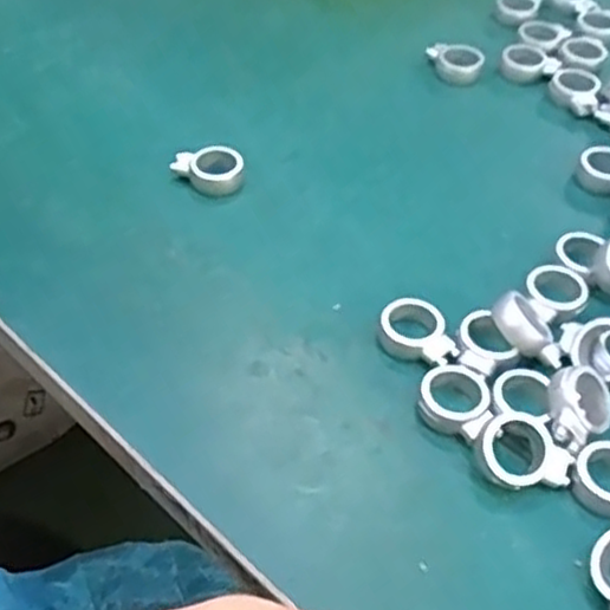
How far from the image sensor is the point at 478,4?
53.4 cm

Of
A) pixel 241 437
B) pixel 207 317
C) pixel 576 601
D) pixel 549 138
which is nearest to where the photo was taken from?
pixel 576 601

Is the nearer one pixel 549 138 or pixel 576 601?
pixel 576 601

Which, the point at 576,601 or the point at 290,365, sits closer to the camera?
the point at 576,601

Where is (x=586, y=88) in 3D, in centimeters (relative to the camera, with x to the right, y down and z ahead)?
(15.2, -11.7, 46.0)

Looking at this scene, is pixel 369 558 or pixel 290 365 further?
pixel 290 365

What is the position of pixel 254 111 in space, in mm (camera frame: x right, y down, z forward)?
(-26, -100, 434)

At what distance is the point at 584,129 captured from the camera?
0.449 meters

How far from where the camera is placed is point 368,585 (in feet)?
0.869

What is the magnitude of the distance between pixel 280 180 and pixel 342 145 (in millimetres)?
41

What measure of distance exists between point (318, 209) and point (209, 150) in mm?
60

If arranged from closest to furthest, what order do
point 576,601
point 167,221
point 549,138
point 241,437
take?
point 576,601 → point 241,437 → point 167,221 → point 549,138

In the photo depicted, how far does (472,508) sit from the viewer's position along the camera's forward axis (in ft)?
0.940

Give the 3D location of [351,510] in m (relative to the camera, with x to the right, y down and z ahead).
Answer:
(0.016, 0.071, 0.283)

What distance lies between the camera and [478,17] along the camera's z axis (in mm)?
523

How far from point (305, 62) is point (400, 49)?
5.7cm

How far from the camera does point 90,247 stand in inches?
14.27

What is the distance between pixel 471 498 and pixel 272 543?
0.072 meters

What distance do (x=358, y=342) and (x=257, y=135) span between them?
0.461 ft

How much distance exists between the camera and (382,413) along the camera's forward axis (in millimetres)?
313

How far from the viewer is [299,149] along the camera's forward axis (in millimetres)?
418

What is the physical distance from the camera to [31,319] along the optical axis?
0.333 metres

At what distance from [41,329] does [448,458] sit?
16.8 cm
